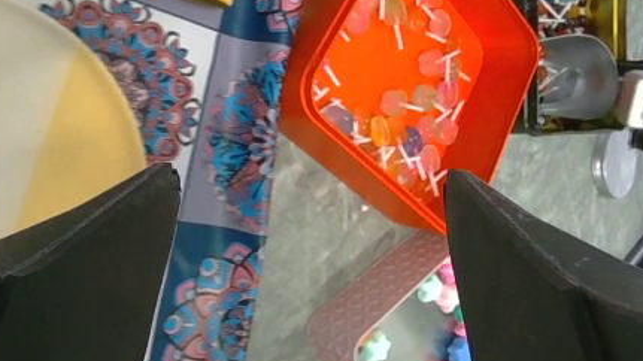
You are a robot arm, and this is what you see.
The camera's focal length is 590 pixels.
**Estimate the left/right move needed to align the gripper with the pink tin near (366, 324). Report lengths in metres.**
right: 0.026 m

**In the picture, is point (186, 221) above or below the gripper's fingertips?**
below

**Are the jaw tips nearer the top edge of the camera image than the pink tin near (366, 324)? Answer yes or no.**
yes

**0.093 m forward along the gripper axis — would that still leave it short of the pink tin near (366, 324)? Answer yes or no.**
no

